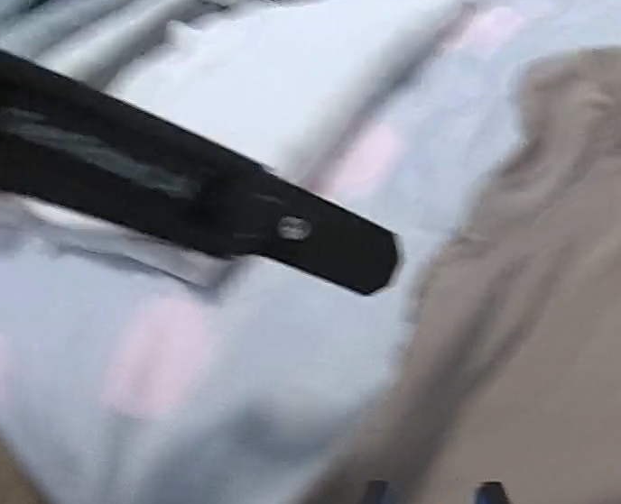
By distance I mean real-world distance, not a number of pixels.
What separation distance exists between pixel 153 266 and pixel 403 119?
16.4 cm

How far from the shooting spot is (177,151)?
0.378 feet

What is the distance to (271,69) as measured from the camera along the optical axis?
17.48 inches

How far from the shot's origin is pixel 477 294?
230 mm

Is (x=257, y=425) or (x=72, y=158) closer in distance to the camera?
(x=72, y=158)

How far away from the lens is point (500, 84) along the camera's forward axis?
1.242 feet

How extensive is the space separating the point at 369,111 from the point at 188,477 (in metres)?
0.246

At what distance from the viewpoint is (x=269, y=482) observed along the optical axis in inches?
9.65

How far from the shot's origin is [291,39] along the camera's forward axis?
1.546 ft

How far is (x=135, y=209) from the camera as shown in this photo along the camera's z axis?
0.381 feet

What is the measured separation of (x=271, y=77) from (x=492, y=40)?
146 mm

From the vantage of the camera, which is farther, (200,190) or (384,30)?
(384,30)

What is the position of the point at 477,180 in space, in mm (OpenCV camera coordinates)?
(79, -35, 321)

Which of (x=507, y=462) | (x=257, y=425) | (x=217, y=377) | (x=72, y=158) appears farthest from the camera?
(x=217, y=377)

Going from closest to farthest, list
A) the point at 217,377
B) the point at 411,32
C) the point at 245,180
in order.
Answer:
the point at 245,180
the point at 217,377
the point at 411,32

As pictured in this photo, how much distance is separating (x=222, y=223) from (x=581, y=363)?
0.441 feet

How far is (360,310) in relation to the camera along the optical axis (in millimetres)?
292

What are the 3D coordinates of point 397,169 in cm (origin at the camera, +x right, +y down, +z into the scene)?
(4.5, -4.4, 35.6)

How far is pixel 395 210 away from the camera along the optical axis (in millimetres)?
332

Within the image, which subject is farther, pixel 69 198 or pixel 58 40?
pixel 58 40

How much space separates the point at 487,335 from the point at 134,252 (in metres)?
0.222

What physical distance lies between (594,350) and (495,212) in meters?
0.076

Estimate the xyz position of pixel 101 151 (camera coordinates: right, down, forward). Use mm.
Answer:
(-35, -17, 108)
